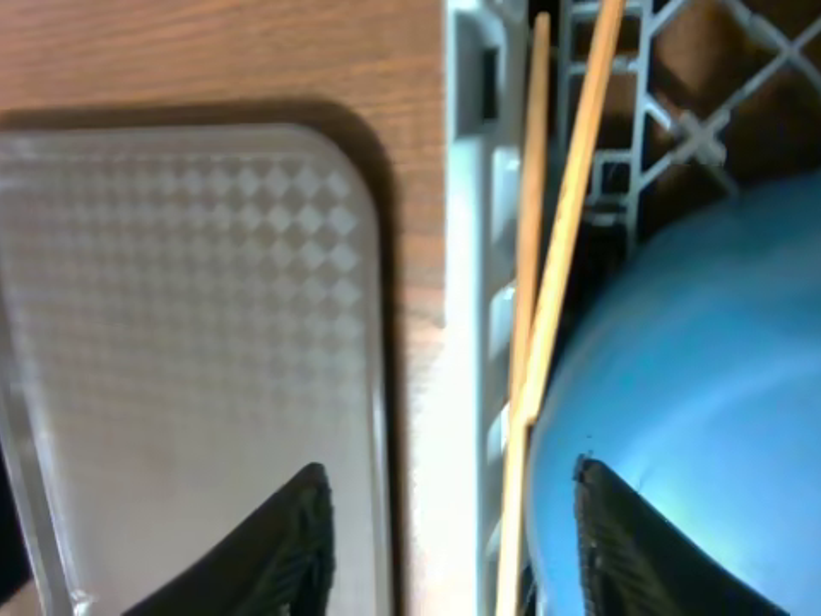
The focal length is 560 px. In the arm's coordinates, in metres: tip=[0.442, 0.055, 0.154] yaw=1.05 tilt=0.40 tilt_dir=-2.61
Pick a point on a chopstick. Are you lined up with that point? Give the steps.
Chopstick: pixel (525, 399)
Spot straight below the gripper: (535, 364)
Offset right in the picture ≈ -0.002 m
Offset up in the picture ≈ -0.010 m
Picture right, in the arm's axes = (cos(yaw), sin(yaw)) = (cos(1.05), sin(1.05)) = (0.498, 0.867)
Picture up, in the arm's axes = (-sin(yaw), cos(yaw)) = (-0.867, 0.498)
Move = offset right * picture right + offset up * picture up = -0.002 * (0.498, 0.867) + (-0.010) * (-0.867, 0.498) = (0.008, -0.007) m
Target = tip + move = (0.442, 0.055) + (0.008, -0.007) = (0.450, 0.048) m
Distance to move = sqrt(0.008^2 + (-0.007)^2) = 0.011 m
Lined up (within 0.02 m)? 0.011 < 0.02, so yes
